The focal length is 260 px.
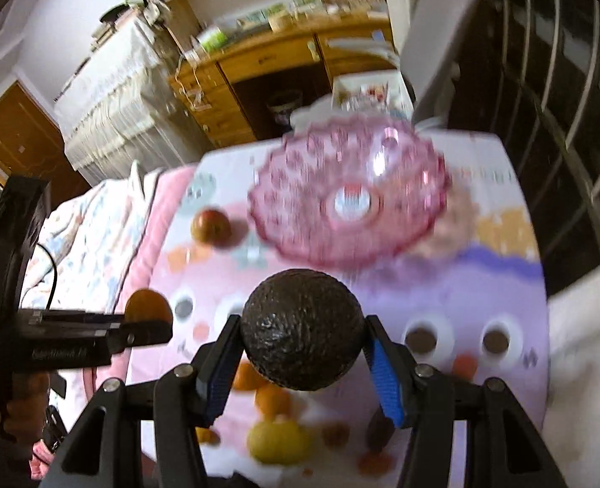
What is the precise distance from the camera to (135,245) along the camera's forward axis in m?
0.727

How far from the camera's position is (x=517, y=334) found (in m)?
0.222

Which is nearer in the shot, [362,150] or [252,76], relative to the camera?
[362,150]

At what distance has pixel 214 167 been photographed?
0.555 m

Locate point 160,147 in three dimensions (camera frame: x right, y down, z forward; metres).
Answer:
(-0.906, -0.636, 1.428)

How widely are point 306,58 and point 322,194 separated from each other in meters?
0.898

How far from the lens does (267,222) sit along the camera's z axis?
13.71 inches

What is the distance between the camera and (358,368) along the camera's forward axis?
275 millimetres

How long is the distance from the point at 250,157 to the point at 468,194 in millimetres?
431

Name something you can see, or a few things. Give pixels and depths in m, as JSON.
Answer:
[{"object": "dark avocado", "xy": [302, 328], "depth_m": 0.092}, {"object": "yellow pear", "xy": [279, 441], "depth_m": 0.205}]

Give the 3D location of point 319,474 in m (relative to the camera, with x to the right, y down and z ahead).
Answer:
(0.023, 0.277, 0.219)

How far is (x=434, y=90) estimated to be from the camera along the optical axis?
0.417 meters

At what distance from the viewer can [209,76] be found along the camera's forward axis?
1.062 m

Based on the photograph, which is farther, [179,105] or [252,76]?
[179,105]

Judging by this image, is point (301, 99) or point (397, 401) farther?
point (301, 99)

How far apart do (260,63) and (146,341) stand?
4.070 ft

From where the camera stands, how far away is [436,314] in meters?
0.276

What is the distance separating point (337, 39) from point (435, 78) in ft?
2.246
